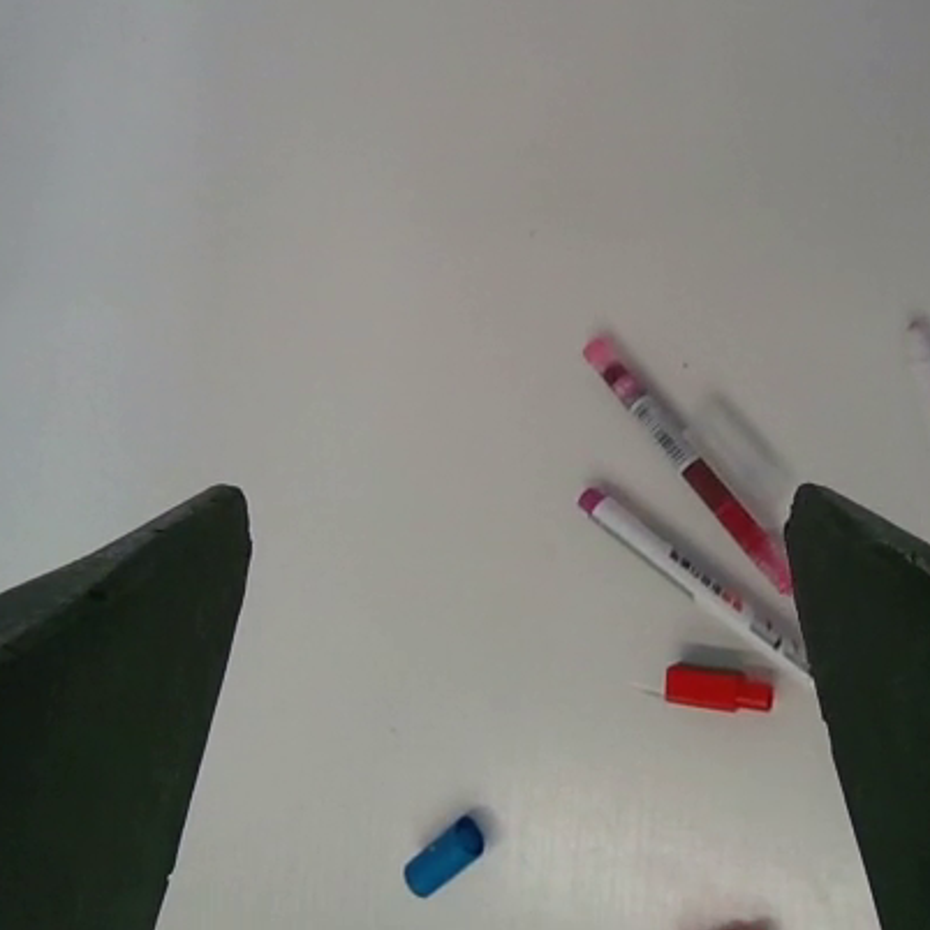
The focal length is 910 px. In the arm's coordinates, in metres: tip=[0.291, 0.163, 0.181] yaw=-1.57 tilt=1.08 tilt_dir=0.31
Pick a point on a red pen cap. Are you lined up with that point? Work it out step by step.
Red pen cap: at (709, 688)
Going straight down, the gripper lands at: (777, 491)
Offset right in the picture ≈ -0.021 m
Offset up in the picture ≈ -0.063 m
Picture right, in the arm's axes = (cos(yaw), sin(yaw)) = (cos(-1.57), sin(-1.57)) = (0.001, -1.000)
Picture up, in the arm's axes = (-sin(yaw), cos(yaw)) = (1.000, 0.001)
Move = offset right * picture right + offset up * picture up = -0.021 * (0.001, -1.000) + (-0.063) * (1.000, 0.001) = (-0.063, 0.021) m
Goal = tip + move = (0.291, 0.163) + (-0.063, 0.021) = (0.228, 0.184) m
Distance to move = sqrt((-0.063)^2 + 0.021^2) = 0.066 m
Lined up (within 0.02 m)? 0.066 >= 0.02, so no
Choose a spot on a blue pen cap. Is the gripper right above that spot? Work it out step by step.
Blue pen cap: at (456, 845)
Going straight down, the gripper lands at: (777, 491)
Offset right in the picture ≈ -0.118 m
Offset up in the picture ≈ -0.130 m
Picture right, in the arm's axes = (cos(yaw), sin(yaw)) = (cos(-1.57), sin(-1.57)) = (0.001, -1.000)
Picture up, in the arm's axes = (-sin(yaw), cos(yaw)) = (1.000, 0.001)
Move = offset right * picture right + offset up * picture up = -0.118 * (0.001, -1.000) + (-0.130) * (1.000, 0.001) = (-0.130, 0.118) m
Goal = tip + move = (0.291, 0.163) + (-0.130, 0.118) = (0.161, 0.281) m
Distance to move = sqrt((-0.130)^2 + 0.118^2) = 0.176 m
Lined up (within 0.02 m)? 0.176 >= 0.02, so no
